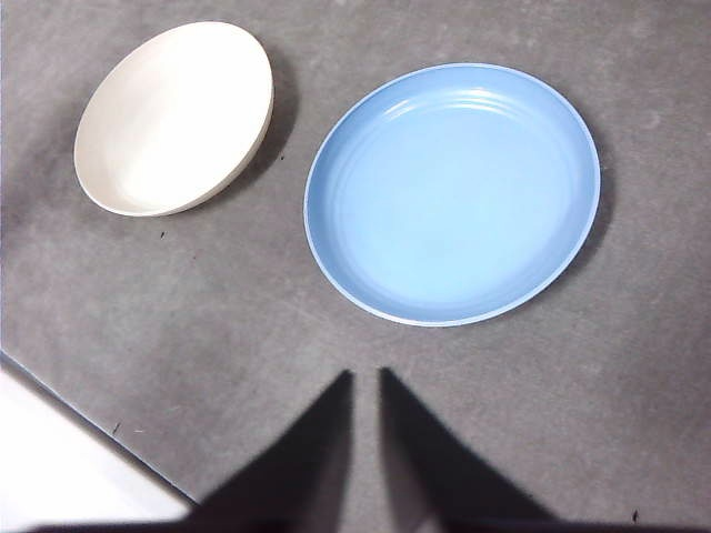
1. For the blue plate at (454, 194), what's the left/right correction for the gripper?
It comes to 2.5 inches right.
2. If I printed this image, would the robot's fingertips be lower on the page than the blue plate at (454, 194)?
Yes.
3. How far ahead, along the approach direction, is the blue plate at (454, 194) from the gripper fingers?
9.8 inches ahead.
